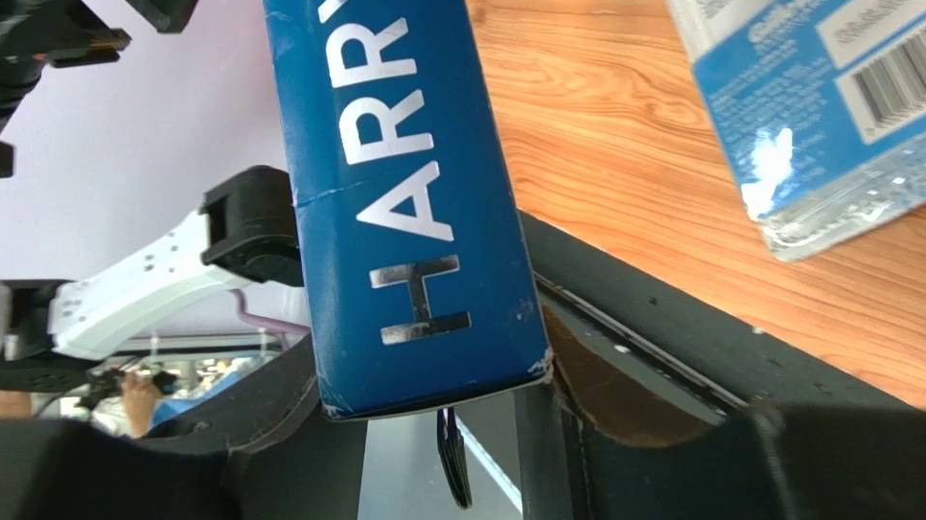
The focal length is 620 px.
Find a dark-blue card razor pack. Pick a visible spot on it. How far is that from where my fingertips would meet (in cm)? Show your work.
Where the fingertips would meet: at (437, 312), depth ~ 14.9 cm
Dark-blue card razor pack: at (428, 330), depth ~ 9.2 cm
Forward = object depth - fingertip depth = 9.2 - 14.9 = -5.7 cm
Right of the fingertips ~ -0.1 cm
Down from the fingertips ~ -0.4 cm
Total distance = sqrt(forward**2 + right**2 + down**2) = sqrt((-5.7)**2 + (-0.1)**2 + (-0.4)**2) = 5.7 cm
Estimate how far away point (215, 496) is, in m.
0.074
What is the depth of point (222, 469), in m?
0.073
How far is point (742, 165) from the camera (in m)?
0.220
